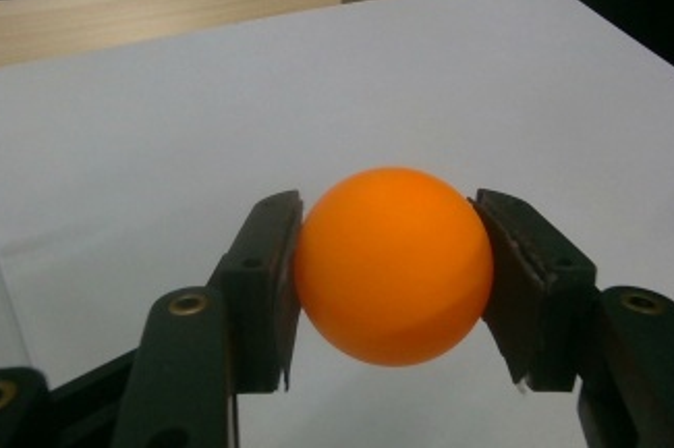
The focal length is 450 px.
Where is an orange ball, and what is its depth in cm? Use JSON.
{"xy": [395, 260], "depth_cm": 6.8}
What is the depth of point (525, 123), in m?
0.345
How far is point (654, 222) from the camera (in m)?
0.310
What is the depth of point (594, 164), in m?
0.334
